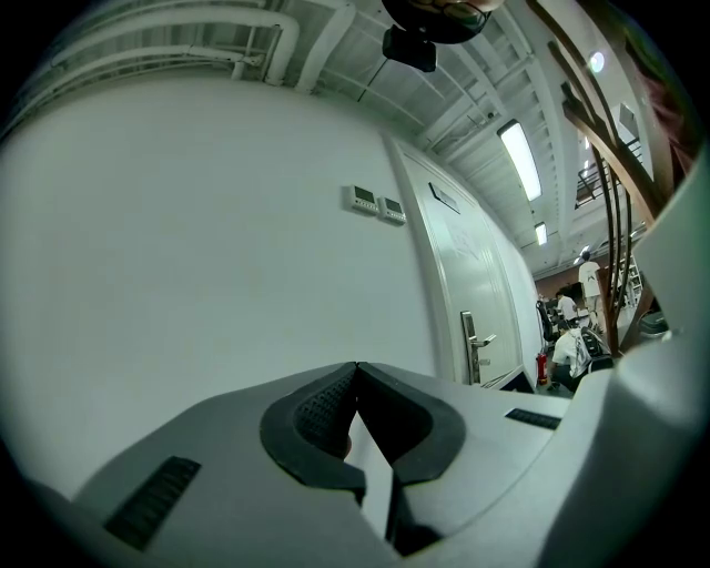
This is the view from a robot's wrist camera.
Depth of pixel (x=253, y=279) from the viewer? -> Depth: 26.0 centimetres.
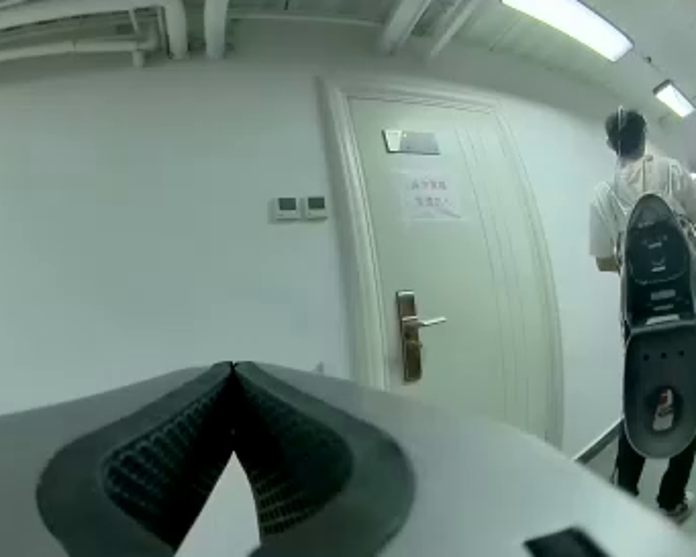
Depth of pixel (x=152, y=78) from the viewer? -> Depth: 93.4 centimetres.
